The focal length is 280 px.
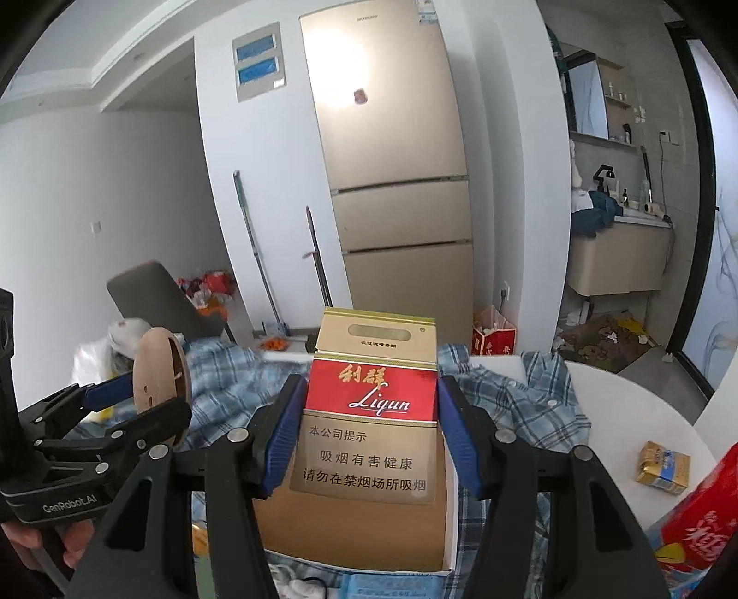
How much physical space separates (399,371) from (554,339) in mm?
1779

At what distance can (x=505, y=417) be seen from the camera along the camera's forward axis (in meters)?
0.286

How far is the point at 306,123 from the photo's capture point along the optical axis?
1.298 metres

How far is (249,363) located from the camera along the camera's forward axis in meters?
0.489

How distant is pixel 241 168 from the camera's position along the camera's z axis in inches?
57.46

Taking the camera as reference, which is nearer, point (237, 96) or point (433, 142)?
point (433, 142)

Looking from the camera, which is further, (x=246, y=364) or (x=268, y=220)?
(x=268, y=220)

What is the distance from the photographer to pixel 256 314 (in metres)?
1.952

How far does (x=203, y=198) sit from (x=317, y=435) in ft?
11.780

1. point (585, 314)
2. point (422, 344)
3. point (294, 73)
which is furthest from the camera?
point (585, 314)

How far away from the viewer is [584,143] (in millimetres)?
1077

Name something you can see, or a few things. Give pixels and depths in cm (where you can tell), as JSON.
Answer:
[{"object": "white round table", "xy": [623, 415]}, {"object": "small yellow pack", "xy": [664, 468]}, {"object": "disc", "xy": [159, 383]}, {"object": "red bottle", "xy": [701, 521]}, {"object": "blue plaid shirt", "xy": [531, 401], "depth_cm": 28.6}]

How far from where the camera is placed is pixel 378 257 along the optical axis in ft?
3.635

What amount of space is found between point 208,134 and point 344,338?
1951mm

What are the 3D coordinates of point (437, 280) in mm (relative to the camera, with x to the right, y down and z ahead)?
(282, -108, 1119)

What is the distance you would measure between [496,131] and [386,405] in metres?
1.476

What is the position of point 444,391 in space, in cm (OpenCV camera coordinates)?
(2.9, 3.2, 10.2)

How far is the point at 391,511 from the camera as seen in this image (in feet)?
0.761
